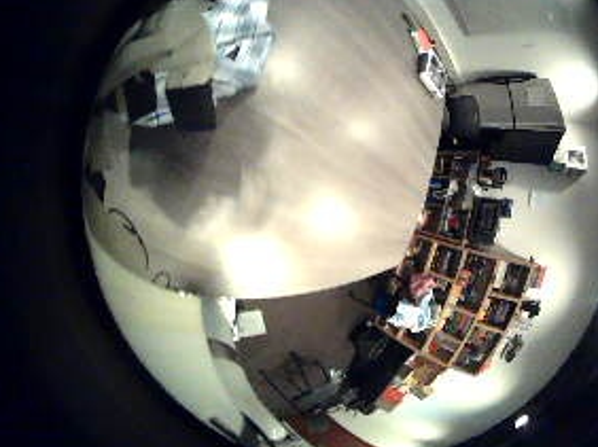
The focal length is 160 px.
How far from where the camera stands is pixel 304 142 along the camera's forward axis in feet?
0.853

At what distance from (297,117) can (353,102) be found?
13.3cm

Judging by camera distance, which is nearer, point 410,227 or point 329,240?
point 329,240

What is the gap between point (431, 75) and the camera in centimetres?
24.6

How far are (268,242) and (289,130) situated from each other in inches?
7.54

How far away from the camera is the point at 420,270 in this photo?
1.702 m

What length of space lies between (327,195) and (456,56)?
2134 millimetres

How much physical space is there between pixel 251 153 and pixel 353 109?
0.221 metres

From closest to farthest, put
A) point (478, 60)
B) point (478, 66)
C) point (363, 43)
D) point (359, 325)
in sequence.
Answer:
point (363, 43) < point (478, 60) < point (478, 66) < point (359, 325)

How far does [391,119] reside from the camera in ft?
0.991

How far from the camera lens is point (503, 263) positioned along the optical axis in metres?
0.688

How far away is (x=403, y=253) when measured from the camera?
0.485 metres

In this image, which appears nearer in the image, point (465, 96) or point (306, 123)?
point (306, 123)

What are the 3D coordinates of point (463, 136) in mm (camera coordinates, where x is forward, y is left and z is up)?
(735, -1405, 734)

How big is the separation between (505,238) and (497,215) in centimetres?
39.5

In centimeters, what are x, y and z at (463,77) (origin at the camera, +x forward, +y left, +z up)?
(58.7, -168.5, 163.4)

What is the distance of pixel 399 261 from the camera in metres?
0.487

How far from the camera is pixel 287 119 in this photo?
237 millimetres

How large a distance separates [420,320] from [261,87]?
1589 mm

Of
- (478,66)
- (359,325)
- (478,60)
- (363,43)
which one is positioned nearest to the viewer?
(363,43)

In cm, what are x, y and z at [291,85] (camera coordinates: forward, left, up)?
(21.6, 3.5, 22.4)

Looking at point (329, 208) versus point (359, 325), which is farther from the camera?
point (359, 325)

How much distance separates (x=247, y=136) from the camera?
0.753ft
